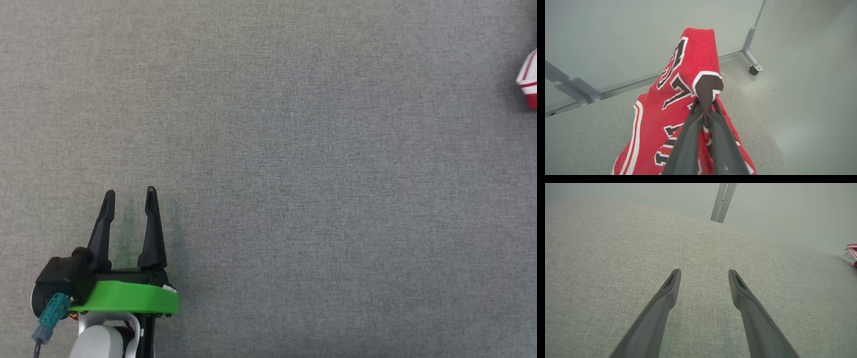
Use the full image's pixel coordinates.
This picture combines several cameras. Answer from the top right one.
the surface at x=605, y=160 observed depth:
0.224 meters
depth reading for the grey cloth-covered table @ x=581, y=141:
0.241 meters
the surface at x=816, y=105 camera distance:
0.659 meters
deeper object, the surface at x=752, y=23 vs the surface at x=806, y=153:
the surface at x=752, y=23
more distant of the surface at x=823, y=88 / the surface at x=814, y=157:
the surface at x=823, y=88
viewer distance to the surface at x=638, y=72:
0.645 meters
the surface at x=806, y=153 to the grey cloth-covered table @ x=581, y=141 dist:
0.787 meters
